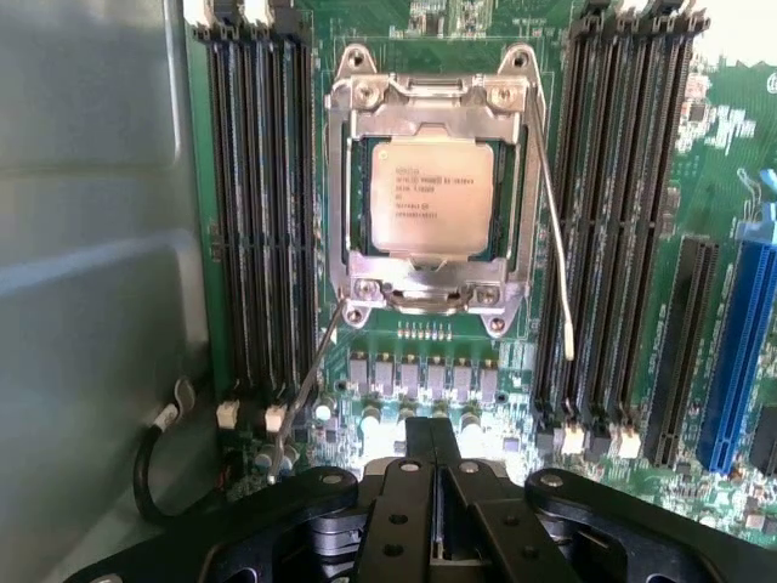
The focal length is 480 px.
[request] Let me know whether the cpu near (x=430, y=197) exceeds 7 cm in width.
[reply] no
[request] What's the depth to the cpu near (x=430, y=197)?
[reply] around 16.7 cm
